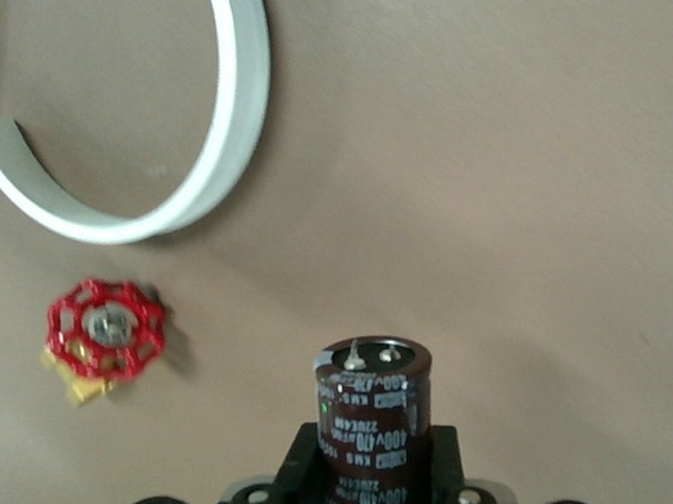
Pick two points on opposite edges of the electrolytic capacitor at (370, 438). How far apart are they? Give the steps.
Real size ≈ 2.9 cm
Opposite edges: (319, 438), (430, 438)
Apparent size = 430 − 319 = 111 px
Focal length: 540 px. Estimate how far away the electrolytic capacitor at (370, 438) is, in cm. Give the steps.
Depth = focal length × real size / apparent size = 540 × 2.9 / 111 = 14.1 cm
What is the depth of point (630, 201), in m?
0.20
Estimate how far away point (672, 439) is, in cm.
21.8
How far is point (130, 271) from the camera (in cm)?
27.8
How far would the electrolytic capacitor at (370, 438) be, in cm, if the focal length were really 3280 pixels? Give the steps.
Depth = focal length × real size / apparent size = 3280 × 2.9 / 111 = 85.7 cm
